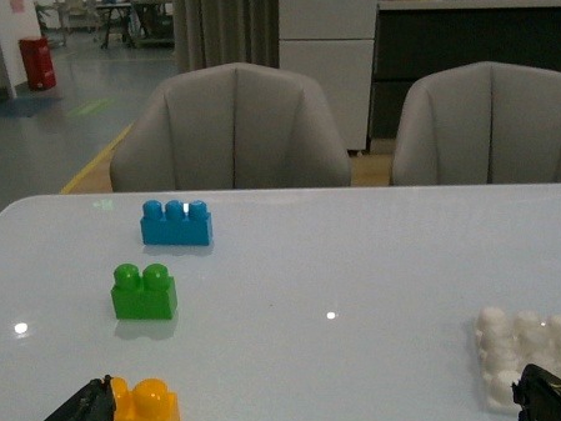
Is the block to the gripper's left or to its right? left
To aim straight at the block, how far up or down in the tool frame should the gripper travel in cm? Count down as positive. 21.7
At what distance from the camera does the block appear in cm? 37.6
